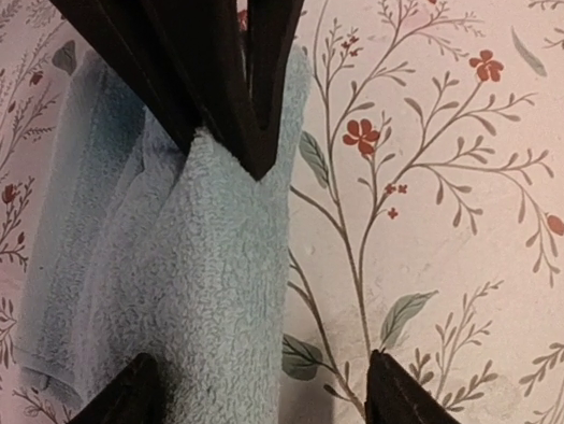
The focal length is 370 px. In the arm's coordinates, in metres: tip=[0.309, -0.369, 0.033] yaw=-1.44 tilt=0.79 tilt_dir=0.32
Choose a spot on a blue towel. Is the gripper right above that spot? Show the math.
Blue towel: pixel (182, 281)
Going straight down, the gripper lands at: (264, 372)
Error right in the image ≈ -0.019 m
Error up in the image ≈ 0.026 m
Image right, in the arm's axes = (cos(yaw), sin(yaw)) = (cos(-1.44), sin(-1.44)) = (0.130, -0.991)
Image up, in the arm's axes = (-sin(yaw), cos(yaw)) = (0.991, 0.130)
Move = error right × image right + error up × image up = -0.019 × (0.130, -0.991) + 0.026 × (0.991, 0.130) = (0.023, 0.022) m
New position = tip + move = (0.309, -0.369) + (0.023, 0.022) = (0.332, -0.347) m
Distance to move = √(0.023² + 0.022²) = 0.032 m
Lined up (within 0.02 m)? 0.032 ≥ 0.02, so no
